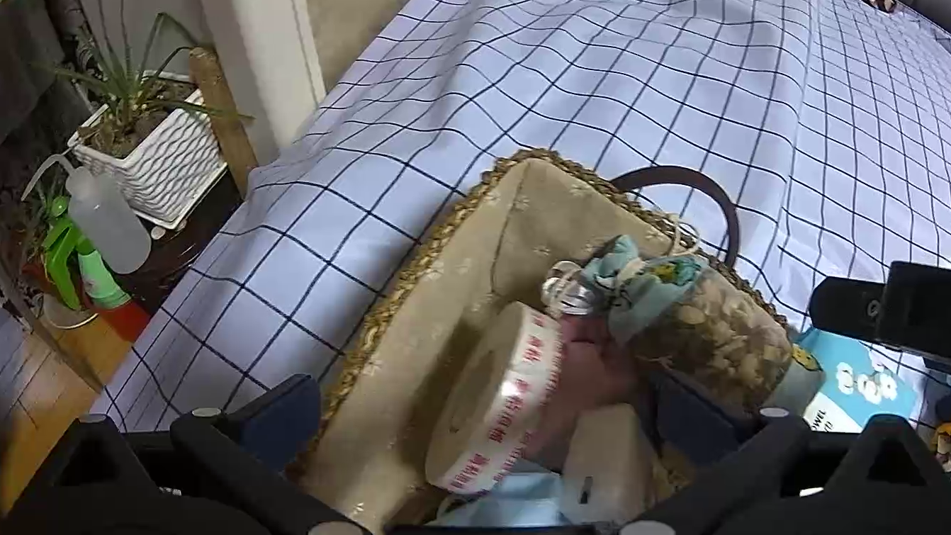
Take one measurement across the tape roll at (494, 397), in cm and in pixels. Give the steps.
True span ≈ 8.2 cm
Edge pixels: (449, 492), (543, 313)
Apparent span = √((543 - 449)² + (492 - 313)²) = 202 px
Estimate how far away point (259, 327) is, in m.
0.268
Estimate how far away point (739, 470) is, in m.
0.073
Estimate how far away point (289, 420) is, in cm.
11.2
